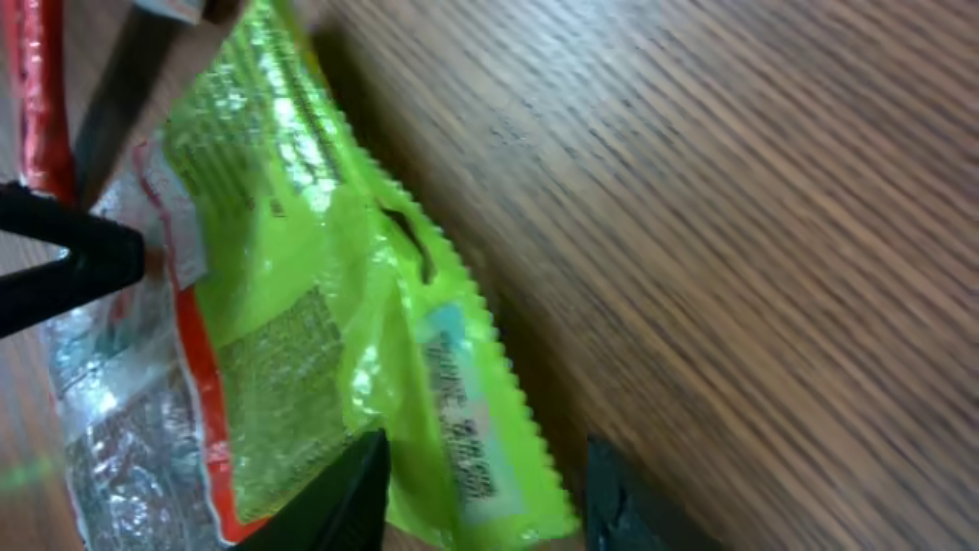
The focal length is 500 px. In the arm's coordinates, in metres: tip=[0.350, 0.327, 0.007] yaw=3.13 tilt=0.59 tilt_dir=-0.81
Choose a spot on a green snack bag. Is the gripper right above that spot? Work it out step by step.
Green snack bag: pixel (338, 331)
Going straight down, the gripper lands at: (483, 456)
Offset right in the image ~ -0.034 m
Offset up in the image ~ 0.022 m
Image right, in the arm's axes = (cos(yaw), sin(yaw)) = (cos(3.13), sin(3.13)) = (-1.000, 0.012)
Image up, in the arm's axes = (-sin(yaw), cos(yaw)) = (-0.012, -1.000)
Move = offset right * image right + offset up * image up = -0.034 * (-1.000, 0.012) + 0.022 * (-0.012, -1.000) = (0.034, -0.022) m
Target = tip + move = (0.350, 0.327) + (0.034, -0.022) = (0.384, 0.305) m
Distance to move = sqrt(0.034**2 + (-0.022)**2) = 0.040 m
Lined up (within 0.02 m)? 0.040 >= 0.02, so no
